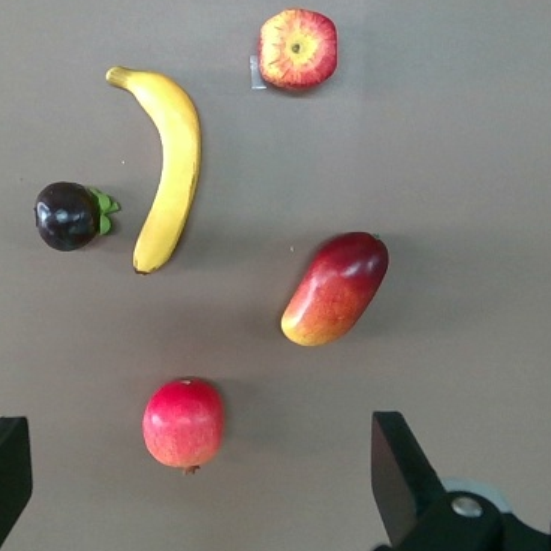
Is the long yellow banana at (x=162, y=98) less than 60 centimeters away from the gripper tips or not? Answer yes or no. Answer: Yes
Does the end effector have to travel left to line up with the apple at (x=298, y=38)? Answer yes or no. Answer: No
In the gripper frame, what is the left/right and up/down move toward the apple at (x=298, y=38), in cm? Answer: 5.6 centimeters to the right / 17.3 centimeters up.
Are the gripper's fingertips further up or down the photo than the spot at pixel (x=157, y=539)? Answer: Up.
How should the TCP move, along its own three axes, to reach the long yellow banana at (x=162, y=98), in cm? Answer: 6.0 centimeters to the left / 12.9 centimeters up / 36.0 centimeters forward.
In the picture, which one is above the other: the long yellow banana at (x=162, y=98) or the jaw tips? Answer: The long yellow banana at (x=162, y=98).
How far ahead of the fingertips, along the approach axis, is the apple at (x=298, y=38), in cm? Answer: 32.3 centimeters.
